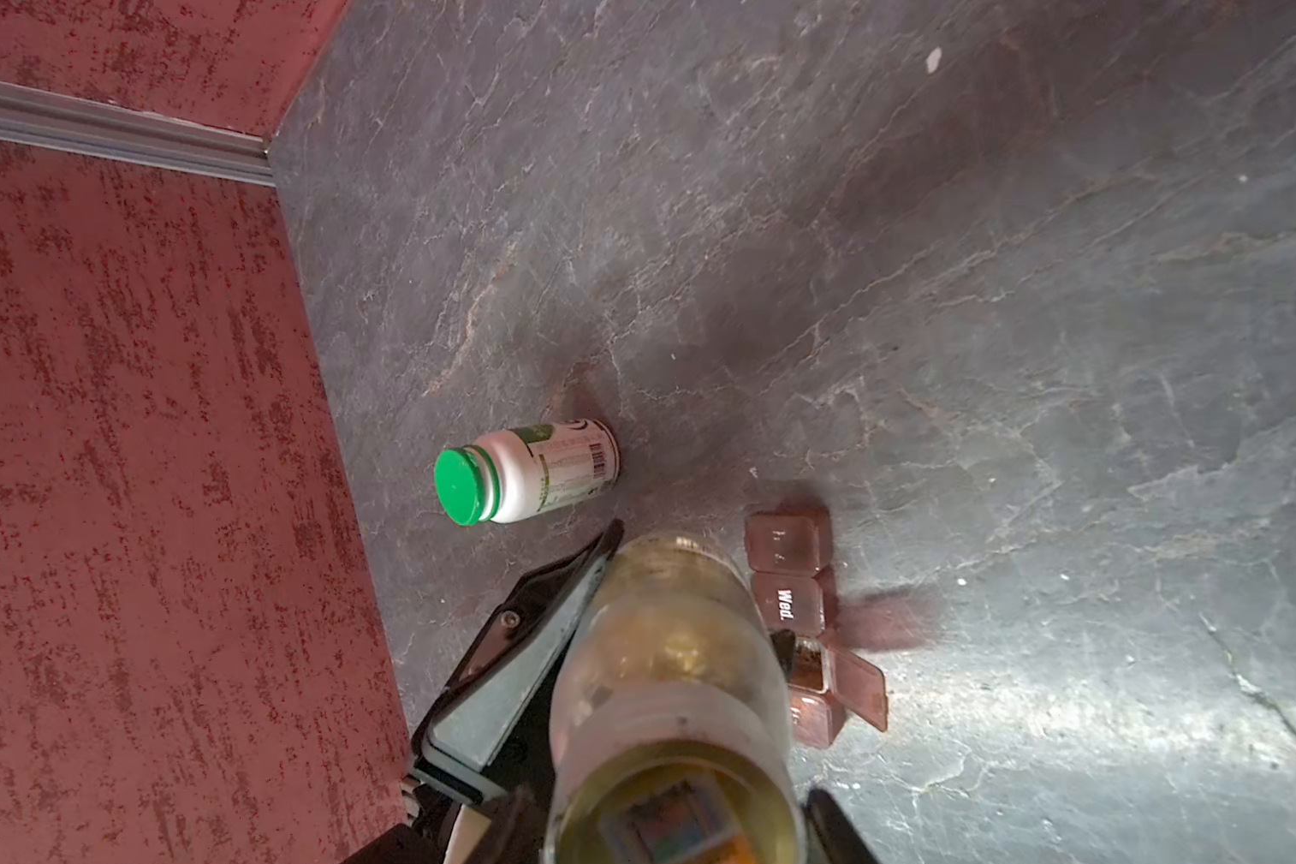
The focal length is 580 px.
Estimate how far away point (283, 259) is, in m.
0.707
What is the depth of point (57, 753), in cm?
52.1
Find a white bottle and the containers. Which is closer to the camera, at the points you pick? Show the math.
White bottle: at (550, 472), depth ≈ 33.3 cm
Containers: at (786, 606), depth ≈ 29.4 cm
Compare the depths: 29.4 < 33.3
Answer: containers
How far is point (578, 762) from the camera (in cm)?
9.0
